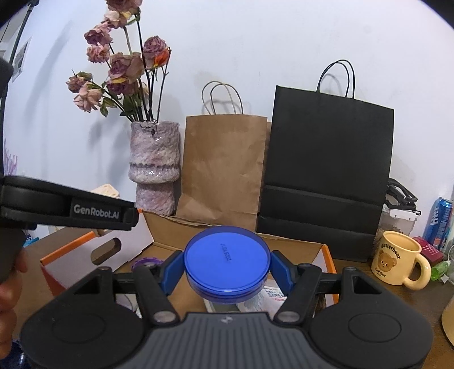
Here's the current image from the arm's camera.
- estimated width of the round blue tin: 57 millimetres
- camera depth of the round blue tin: 136 millimetres
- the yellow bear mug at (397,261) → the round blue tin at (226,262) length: 351 millimetres
